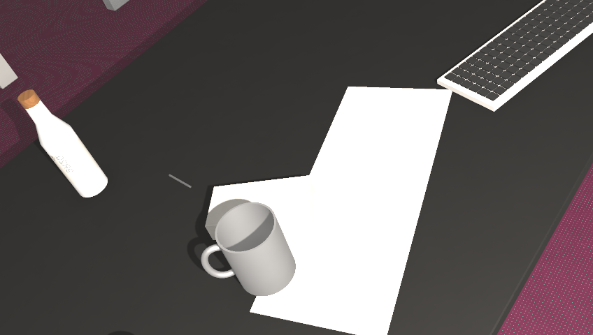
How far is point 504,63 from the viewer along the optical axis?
1048 mm

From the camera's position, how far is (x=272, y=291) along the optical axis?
0.844 metres

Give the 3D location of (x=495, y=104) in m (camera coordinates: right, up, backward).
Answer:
(0.340, 0.108, -0.988)

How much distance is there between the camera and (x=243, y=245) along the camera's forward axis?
0.883 meters

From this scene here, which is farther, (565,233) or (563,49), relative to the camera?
(565,233)

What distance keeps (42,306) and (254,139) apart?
466mm

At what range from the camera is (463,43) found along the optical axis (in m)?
1.145

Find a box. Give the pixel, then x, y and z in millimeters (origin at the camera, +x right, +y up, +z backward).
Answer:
(274,194), at (-36, -44, -933)

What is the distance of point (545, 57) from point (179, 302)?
0.758 m

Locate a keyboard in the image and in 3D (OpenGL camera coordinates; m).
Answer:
(521, 52), at (0.412, 0.211, -1.058)

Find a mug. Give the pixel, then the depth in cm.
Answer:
(259, 262), 79.3 cm

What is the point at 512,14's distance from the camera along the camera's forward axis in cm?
117.2

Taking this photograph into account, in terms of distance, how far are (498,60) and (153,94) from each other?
28.78 inches

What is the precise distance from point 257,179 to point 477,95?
0.413m

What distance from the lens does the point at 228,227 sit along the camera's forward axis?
842 millimetres

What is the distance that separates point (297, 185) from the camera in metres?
0.933

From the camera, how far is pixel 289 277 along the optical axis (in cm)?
85.0

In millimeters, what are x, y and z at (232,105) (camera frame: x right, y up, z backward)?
(-132, 128, -1194)

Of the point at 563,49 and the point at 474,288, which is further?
the point at 563,49

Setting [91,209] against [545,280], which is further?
[545,280]

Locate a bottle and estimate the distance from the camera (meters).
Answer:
(64, 147), 1.021 meters
